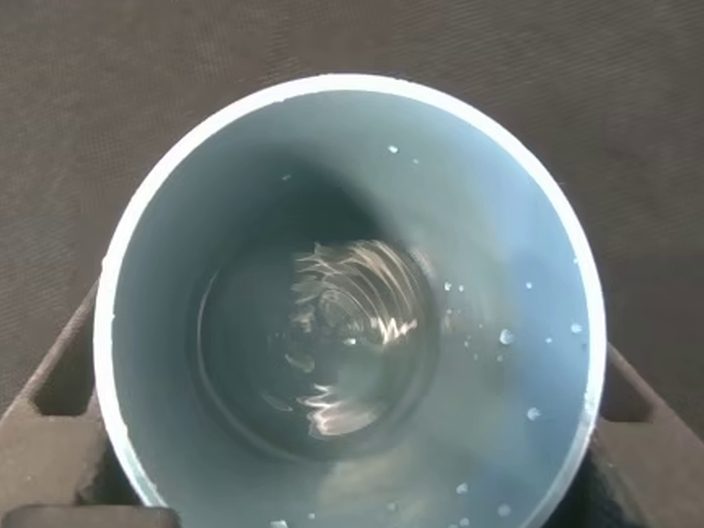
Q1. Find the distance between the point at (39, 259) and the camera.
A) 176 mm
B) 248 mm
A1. A) 176 mm

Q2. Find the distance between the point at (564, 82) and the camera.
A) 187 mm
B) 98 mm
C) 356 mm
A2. A) 187 mm

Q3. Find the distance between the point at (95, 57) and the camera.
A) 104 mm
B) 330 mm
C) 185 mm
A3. C) 185 mm

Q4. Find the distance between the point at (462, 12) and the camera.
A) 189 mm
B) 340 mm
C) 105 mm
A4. A) 189 mm

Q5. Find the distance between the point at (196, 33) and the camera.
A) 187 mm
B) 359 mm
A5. A) 187 mm

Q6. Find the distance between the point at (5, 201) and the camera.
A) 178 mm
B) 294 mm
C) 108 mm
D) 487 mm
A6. A) 178 mm

